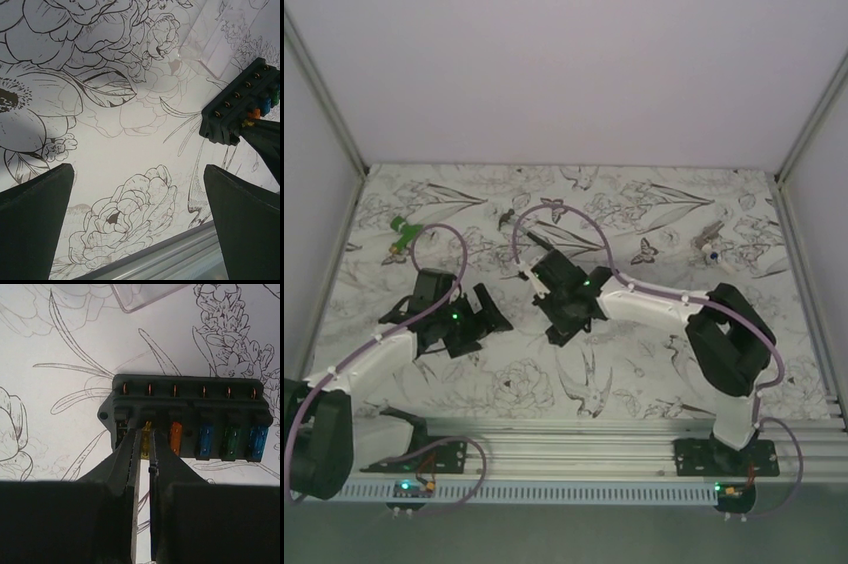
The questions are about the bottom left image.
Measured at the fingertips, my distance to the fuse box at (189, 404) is 0.035 m.
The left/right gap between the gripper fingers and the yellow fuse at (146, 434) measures 0.005 m to the right.
